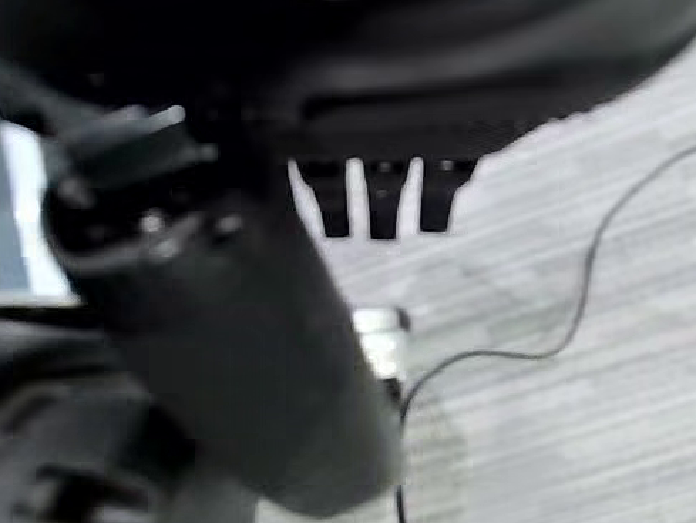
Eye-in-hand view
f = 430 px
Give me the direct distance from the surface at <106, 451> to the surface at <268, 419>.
0.048 m.

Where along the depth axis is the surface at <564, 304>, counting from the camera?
0.681 m.

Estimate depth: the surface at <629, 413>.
0.643 m.

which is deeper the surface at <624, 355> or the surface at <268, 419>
The surface at <624, 355>.

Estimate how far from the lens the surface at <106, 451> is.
0.138 m.

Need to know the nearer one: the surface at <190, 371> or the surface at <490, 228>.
The surface at <190, 371>.

